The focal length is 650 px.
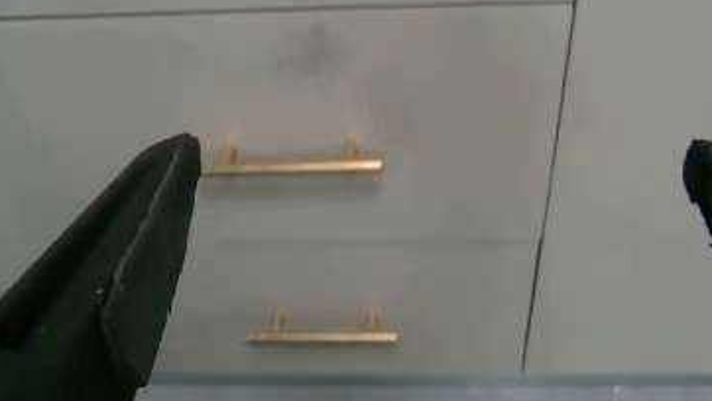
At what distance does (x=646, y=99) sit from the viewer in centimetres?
46.4

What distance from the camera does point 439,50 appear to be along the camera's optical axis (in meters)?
0.442

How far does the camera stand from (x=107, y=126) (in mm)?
504

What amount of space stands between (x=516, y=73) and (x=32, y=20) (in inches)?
13.10

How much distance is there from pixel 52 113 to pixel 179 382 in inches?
17.97

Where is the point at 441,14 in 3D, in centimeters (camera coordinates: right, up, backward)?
(5.8, 12.4, -42.1)

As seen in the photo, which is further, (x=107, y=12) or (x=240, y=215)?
(x=240, y=215)

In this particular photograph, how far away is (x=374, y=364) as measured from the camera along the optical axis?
76.3 cm

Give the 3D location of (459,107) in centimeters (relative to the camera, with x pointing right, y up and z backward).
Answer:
(7.8, 7.0, -47.7)

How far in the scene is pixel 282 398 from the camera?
0.807 metres

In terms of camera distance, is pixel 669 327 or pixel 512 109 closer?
pixel 512 109

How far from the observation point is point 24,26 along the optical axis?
440 mm

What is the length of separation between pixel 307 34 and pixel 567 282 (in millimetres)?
363

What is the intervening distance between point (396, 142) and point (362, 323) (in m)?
0.260

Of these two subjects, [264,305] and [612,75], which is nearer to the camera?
[612,75]

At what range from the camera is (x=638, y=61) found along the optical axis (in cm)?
44.3

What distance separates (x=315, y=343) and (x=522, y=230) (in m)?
0.266

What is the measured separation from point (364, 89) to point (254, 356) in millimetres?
416

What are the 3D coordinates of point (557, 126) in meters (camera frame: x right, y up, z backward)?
(0.157, 0.057, -0.488)

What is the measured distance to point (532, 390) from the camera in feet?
2.517

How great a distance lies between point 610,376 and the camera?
2.451ft
